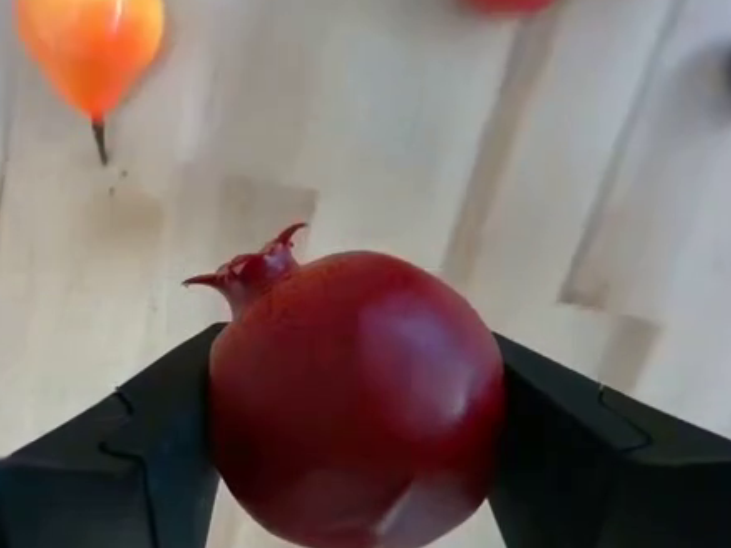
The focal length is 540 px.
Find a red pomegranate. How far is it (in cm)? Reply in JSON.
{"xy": [358, 385], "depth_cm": 7.4}
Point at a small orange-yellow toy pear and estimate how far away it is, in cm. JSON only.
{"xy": [89, 2], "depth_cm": 11.6}
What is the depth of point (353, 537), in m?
0.08
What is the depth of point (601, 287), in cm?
18.0
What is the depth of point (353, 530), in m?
0.08
